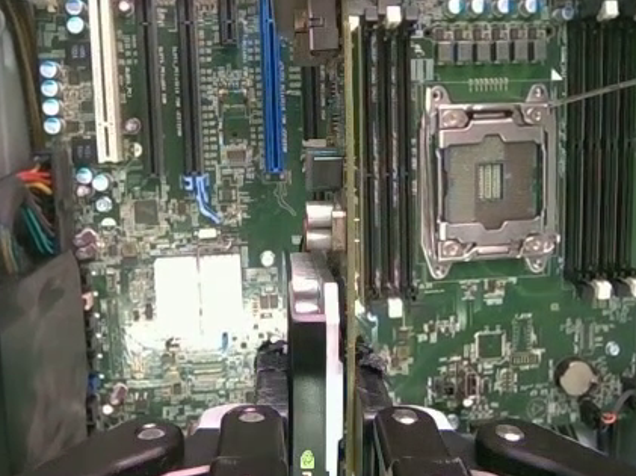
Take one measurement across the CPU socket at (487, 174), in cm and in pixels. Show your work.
Physical size ≈ 8.4 cm
Edges: (486, 104), (489, 259)
Apparent size = √((489 − 486)² + (259 − 104)²) = 155 px
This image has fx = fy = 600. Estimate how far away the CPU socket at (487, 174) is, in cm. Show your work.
Distance = focal length × physical size ÷ apparent size = 600 × 8.4 ÷ 155 = 32.5 cm
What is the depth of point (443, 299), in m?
0.325
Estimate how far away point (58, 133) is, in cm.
29.4
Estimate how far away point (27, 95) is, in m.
0.289
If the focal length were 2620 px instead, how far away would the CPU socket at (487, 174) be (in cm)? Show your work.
Distance = focal length × physical size ÷ apparent size = 2620 × 8.4 ÷ 155 = 142.0 cm
